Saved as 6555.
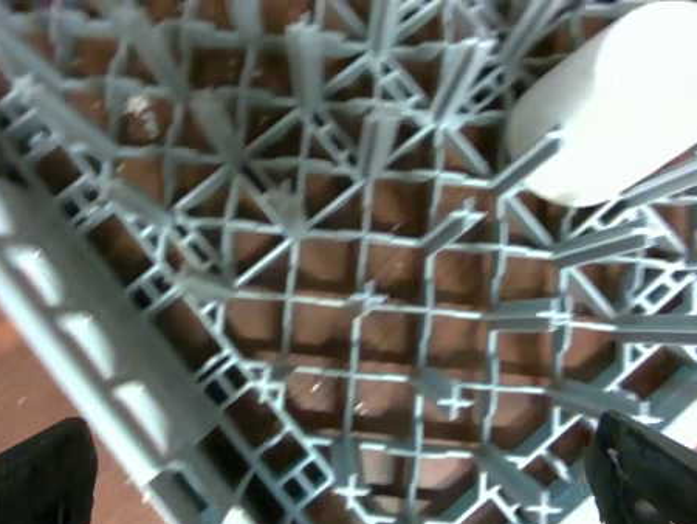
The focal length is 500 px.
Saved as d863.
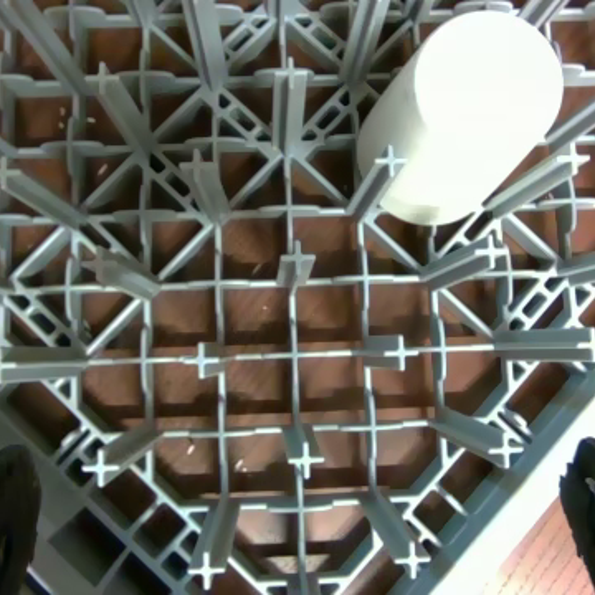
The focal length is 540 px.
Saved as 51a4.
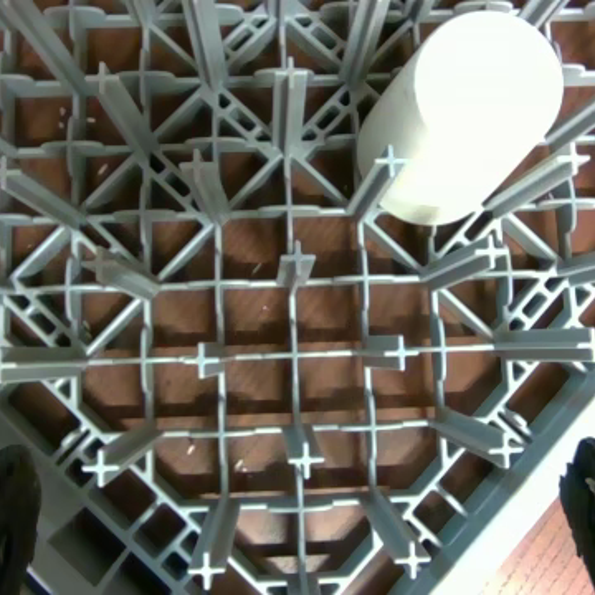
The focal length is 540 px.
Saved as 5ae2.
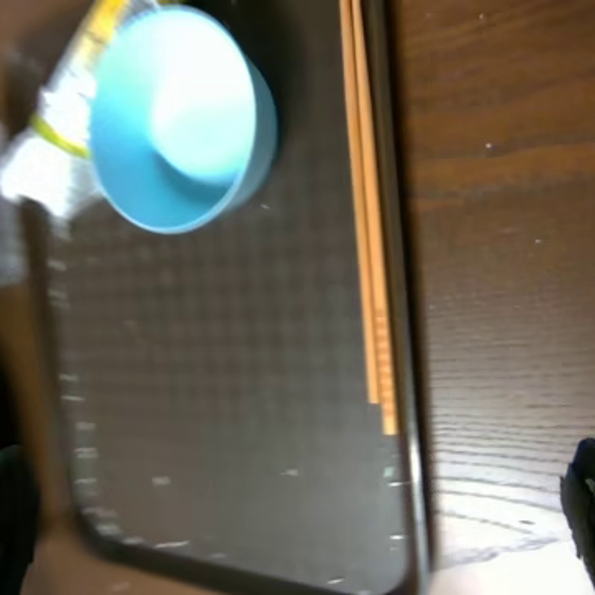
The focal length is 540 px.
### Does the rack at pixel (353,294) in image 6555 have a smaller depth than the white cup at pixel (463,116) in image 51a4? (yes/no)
No

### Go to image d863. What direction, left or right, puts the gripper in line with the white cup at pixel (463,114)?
right

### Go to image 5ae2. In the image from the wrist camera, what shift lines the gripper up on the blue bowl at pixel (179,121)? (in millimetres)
left: 75 and up: 30

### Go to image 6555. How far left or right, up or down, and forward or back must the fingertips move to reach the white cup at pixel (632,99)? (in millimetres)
right: 115, up: 53 and forward: 132

